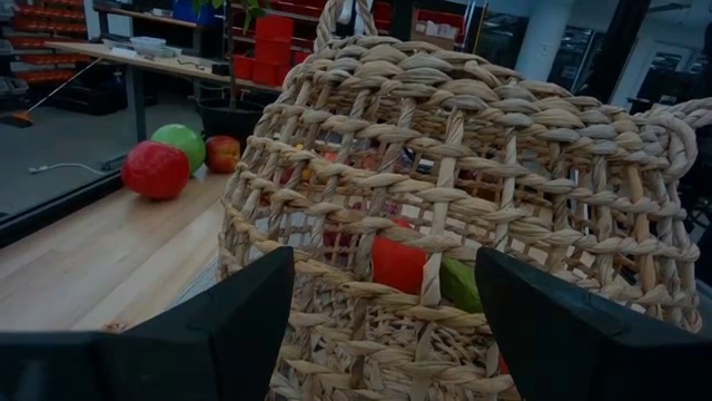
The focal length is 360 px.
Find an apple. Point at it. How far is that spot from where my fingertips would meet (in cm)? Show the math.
Where the fingertips would meet: at (392, 267), depth: about 11.0 cm
Apple: at (220, 145), depth: about 61.6 cm
Forward = object depth - fingertip depth = 61.6 - 11.0 = 50.6 cm
Right of the fingertips: about -24.7 cm
Down from the fingertips: about -11.9 cm
Total distance = sqrt(forward^2 + right^2 + down^2) = sqrt(50.6^2 + (-24.7)^2 + (-11.9)^2) = 57.6 cm
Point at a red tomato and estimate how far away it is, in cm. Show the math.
Position in the image: (154, 170)
Opposite edges: (147, 196), (164, 145)
Size in pixels = sqrt((164 - 147)^2 + (196 - 145)^2) = 54 px
True size: about 7.4 cm
Distance from the camera = focal length * true size / size in pixels = 360 * 7.4 / 54 = 49.3 cm
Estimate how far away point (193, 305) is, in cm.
6.8
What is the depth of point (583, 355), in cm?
6.4
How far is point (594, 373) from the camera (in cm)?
6.1
